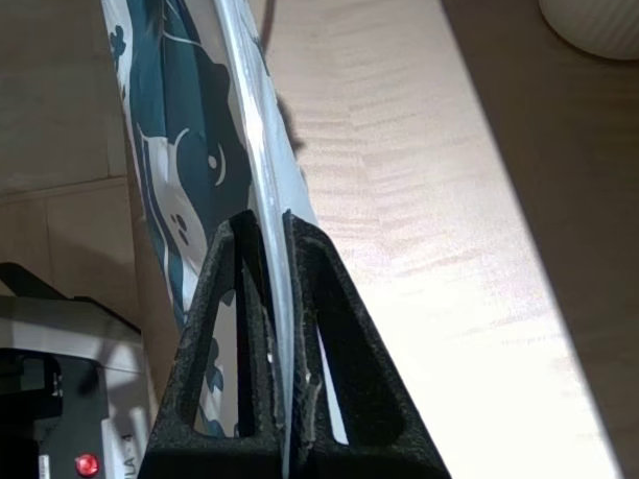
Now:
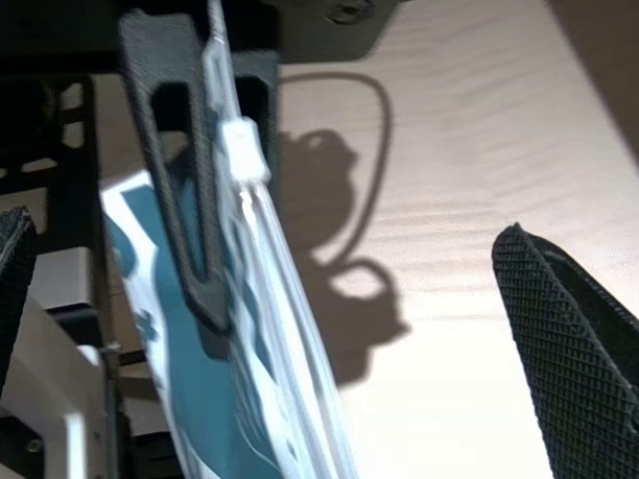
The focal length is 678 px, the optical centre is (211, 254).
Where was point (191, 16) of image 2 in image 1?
out of view
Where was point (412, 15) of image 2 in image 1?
out of view
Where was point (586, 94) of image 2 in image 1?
[440, 25]
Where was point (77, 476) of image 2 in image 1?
out of view
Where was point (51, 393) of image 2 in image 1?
out of view
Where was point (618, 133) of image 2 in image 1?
[463, 63]
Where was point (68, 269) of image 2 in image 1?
out of view
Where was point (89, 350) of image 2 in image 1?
out of view
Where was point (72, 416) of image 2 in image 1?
out of view
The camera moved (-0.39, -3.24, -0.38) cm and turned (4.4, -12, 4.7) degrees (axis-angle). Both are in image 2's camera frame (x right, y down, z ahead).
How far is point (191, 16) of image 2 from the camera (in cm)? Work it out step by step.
Match in image 1: out of view, so can't triangulate
Depth ≈ 17.8 cm
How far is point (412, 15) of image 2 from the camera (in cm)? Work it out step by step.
Match in image 1: out of view, so can't triangulate
Depth ≈ 46.5 cm
